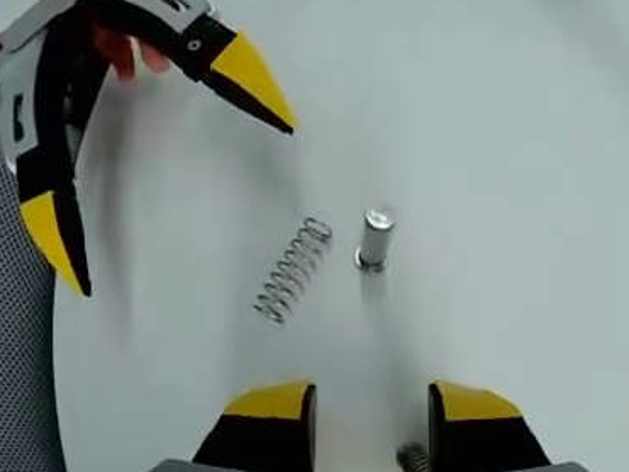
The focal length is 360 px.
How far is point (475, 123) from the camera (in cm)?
21.4
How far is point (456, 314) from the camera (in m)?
0.17
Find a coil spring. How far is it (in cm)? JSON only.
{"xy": [283, 287], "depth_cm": 17.2}
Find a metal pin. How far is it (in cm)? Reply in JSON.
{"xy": [370, 257], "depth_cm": 15.8}
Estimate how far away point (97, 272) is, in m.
0.17
